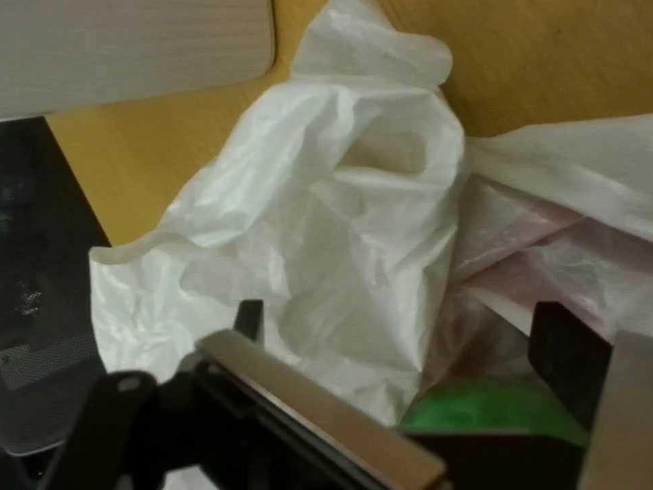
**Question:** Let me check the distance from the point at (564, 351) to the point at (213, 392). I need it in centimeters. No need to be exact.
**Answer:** 10 cm

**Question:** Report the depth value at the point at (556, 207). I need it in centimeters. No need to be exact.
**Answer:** 17 cm or so.

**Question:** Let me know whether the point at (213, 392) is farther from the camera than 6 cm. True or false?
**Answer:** true

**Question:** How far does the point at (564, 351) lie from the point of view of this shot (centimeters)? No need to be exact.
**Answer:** Roughly 15 cm.

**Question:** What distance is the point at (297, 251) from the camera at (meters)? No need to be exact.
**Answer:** Estimated at 0.17 m.

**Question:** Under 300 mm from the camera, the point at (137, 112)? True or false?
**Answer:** false

